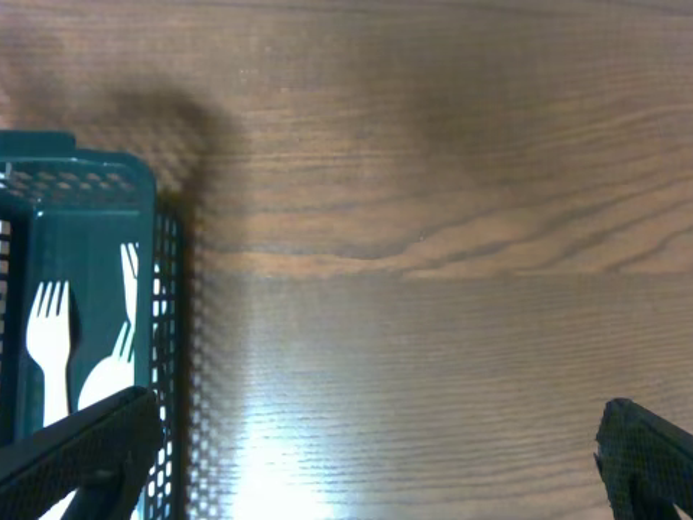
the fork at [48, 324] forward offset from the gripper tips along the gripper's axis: 18.0 cm
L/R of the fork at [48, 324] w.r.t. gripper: left
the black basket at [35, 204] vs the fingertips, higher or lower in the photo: higher
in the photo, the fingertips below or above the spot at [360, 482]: above
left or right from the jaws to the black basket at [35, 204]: left
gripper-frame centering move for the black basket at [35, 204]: left: 21.9 cm; down: 2.1 cm
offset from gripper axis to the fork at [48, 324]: left: 21.1 cm; down: 9.1 cm
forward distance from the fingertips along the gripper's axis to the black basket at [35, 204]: 21.1 cm
